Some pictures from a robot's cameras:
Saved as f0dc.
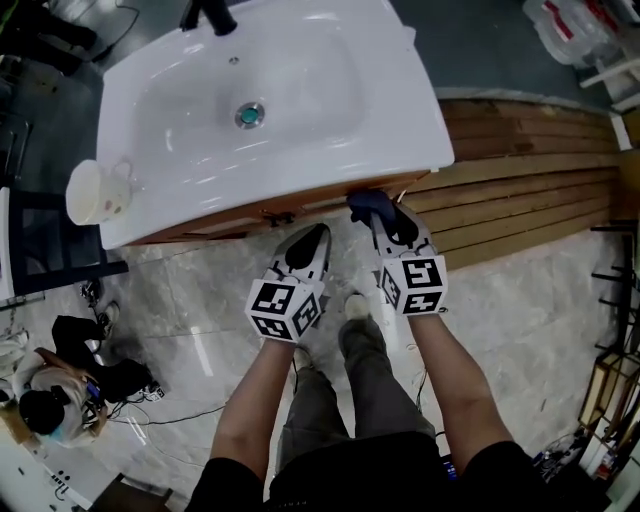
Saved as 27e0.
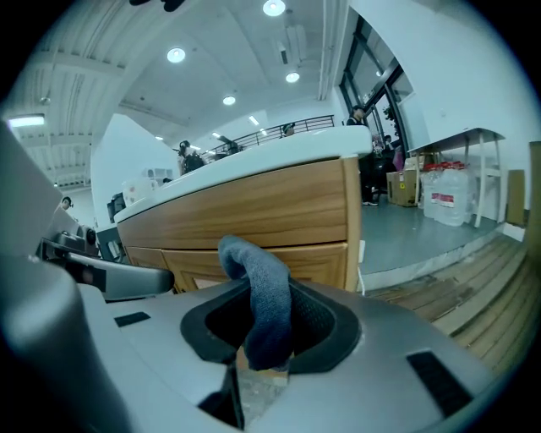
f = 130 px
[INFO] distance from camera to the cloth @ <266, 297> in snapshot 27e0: 67 mm.
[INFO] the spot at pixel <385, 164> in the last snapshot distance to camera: 2232 mm.
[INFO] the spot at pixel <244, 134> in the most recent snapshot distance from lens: 5534 mm.
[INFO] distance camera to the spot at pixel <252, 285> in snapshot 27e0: 70 mm.
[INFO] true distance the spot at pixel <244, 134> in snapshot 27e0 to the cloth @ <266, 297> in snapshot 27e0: 6929 mm.
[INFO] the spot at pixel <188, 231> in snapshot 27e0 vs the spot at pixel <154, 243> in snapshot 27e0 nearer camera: The spot at pixel <188, 231> in snapshot 27e0.
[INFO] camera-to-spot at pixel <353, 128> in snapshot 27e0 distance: 85 mm.
